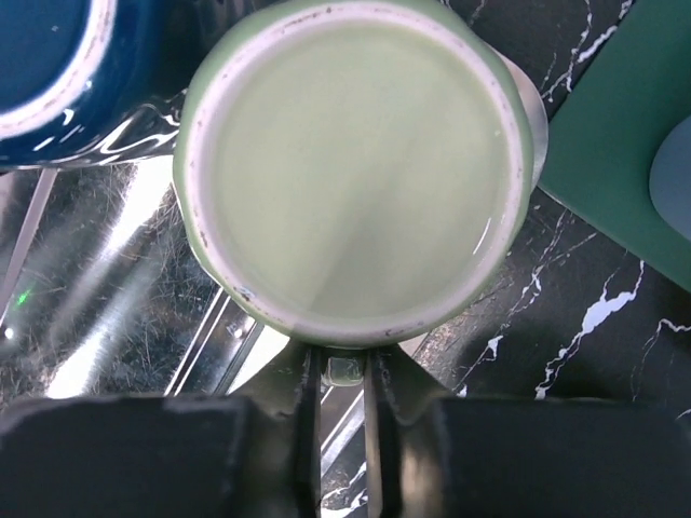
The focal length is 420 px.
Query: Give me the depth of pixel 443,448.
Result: About 1.4 in.
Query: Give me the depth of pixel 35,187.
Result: About 6.8 in.
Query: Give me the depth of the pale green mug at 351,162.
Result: About 3.5 in.
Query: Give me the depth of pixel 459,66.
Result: About 3.4 in.
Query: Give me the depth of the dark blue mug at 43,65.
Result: About 3.2 in.
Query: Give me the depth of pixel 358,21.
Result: About 3.3 in.
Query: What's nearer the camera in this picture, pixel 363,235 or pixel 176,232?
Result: pixel 363,235
